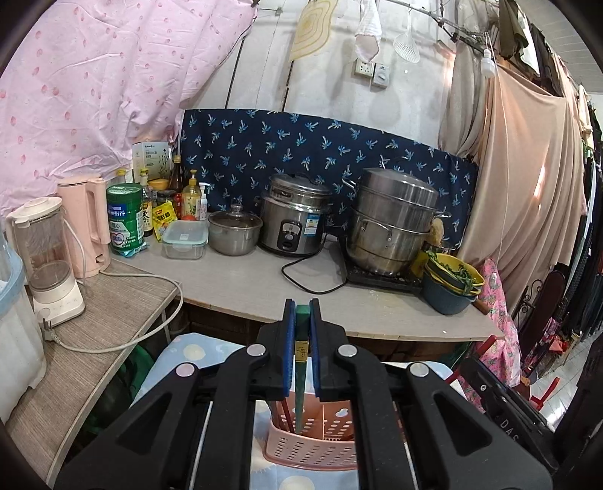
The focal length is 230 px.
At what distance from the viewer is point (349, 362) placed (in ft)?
0.244

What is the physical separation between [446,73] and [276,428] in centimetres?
153.0

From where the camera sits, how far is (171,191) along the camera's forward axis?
0.776 meters

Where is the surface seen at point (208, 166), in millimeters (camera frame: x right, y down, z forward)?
(-447, -372, 999)

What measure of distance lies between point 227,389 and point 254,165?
1.014 meters

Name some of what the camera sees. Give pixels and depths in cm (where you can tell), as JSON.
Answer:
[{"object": "green chopstick", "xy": [302, 362]}, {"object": "counter", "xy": [339, 302], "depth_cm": 62.5}, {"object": "pink perforated utensil basket", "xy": [313, 449]}, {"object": "blender", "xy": [49, 260]}, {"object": "rice cooker", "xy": [292, 222], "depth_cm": 75.0}]

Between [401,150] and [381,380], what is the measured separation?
1.039 m

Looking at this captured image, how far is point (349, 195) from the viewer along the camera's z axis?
1.002m

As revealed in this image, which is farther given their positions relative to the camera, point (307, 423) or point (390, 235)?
point (390, 235)

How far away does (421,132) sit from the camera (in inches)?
38.11

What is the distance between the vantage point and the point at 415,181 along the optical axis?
0.617 metres

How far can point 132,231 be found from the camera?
22.16 inches

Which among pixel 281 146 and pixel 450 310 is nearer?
pixel 450 310

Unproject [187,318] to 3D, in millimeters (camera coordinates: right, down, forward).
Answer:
(-369, 239, 653)

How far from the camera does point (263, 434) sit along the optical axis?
273 mm

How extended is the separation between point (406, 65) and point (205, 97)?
1042 millimetres

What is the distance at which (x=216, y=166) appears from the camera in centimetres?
99.5

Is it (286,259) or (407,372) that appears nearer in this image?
(407,372)
